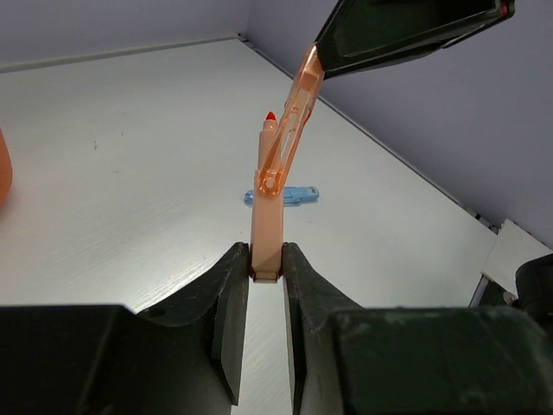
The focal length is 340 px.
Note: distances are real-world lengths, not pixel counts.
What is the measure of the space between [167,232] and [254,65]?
0.486 meters

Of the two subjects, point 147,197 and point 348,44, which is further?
point 147,197

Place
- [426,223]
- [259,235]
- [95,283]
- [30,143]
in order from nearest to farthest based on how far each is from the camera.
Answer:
[259,235], [95,283], [30,143], [426,223]

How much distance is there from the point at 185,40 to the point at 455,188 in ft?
2.133

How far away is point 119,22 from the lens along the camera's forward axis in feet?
1.945

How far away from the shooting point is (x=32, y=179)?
15.28 inches

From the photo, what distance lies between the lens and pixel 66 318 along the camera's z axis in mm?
34

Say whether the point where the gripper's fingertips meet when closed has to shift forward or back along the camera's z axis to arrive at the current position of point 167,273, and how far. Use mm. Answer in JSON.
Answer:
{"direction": "forward", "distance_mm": 218}

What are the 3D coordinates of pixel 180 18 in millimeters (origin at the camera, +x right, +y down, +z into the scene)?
(-200, -392, 678)

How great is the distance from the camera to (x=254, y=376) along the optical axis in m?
0.326

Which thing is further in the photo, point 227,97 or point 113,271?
point 227,97

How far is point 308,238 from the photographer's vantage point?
46.5 centimetres

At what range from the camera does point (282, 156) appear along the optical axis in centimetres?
16.0

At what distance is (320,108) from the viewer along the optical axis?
0.707 meters

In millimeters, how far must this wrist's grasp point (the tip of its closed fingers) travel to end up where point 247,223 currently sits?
300

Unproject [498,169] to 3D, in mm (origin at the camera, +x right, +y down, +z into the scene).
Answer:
(410, -80, 624)

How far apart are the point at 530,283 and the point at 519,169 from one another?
1.026 feet

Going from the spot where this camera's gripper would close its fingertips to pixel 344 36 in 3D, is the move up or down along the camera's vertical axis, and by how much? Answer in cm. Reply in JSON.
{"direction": "up", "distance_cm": 10.0}

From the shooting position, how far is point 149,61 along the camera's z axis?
61.7 centimetres

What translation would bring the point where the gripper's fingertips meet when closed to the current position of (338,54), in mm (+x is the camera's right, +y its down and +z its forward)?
(34, -93, 13)

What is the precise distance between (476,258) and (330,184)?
27.0cm

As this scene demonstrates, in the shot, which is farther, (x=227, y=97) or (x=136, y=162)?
(x=227, y=97)

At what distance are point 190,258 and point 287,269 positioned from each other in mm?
298

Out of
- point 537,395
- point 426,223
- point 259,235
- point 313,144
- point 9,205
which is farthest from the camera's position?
point 313,144

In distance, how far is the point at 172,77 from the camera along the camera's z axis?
607 mm

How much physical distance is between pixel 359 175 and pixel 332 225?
14.7 centimetres

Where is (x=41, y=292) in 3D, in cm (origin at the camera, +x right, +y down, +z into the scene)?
(-22.4, 7.6, 31.6)
